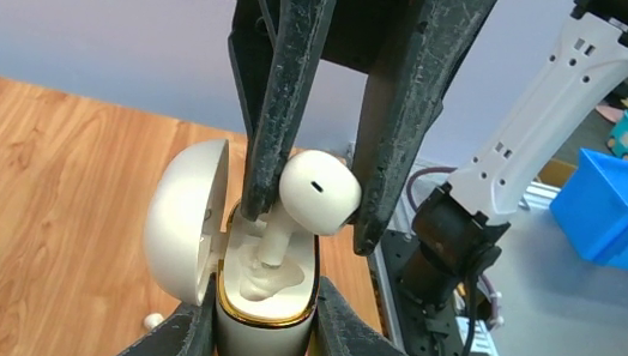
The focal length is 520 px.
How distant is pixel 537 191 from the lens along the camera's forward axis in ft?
3.11

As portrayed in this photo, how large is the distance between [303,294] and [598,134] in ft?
13.63

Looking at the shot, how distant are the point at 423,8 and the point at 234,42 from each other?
6.5cm

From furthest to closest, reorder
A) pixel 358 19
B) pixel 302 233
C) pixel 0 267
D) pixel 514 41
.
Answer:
pixel 514 41, pixel 0 267, pixel 358 19, pixel 302 233

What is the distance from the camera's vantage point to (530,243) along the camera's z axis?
806mm

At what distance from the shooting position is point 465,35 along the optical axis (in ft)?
0.37

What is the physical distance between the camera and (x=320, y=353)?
111mm

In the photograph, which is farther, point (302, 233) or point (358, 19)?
point (358, 19)

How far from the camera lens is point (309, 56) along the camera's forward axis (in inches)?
4.24

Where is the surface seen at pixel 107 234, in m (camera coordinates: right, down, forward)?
(-0.221, 0.060, 0.535)

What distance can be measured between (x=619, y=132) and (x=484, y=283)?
3519 mm

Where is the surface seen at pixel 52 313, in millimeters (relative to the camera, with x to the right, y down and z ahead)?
(-236, 121, 440)

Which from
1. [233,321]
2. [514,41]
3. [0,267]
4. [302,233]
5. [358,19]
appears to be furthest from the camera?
[514,41]

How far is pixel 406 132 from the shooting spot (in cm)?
10.8

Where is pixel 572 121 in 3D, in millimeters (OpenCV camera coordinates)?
(223, -48, 472)

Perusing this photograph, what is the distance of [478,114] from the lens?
86.1cm

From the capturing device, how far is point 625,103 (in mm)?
4202

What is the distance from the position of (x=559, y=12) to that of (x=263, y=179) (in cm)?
78.6

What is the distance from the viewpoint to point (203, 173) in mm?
115

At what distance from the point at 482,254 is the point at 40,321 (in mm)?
427

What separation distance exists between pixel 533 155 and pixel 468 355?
0.767 ft

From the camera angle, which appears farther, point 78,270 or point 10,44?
point 10,44

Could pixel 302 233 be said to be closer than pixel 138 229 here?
Yes
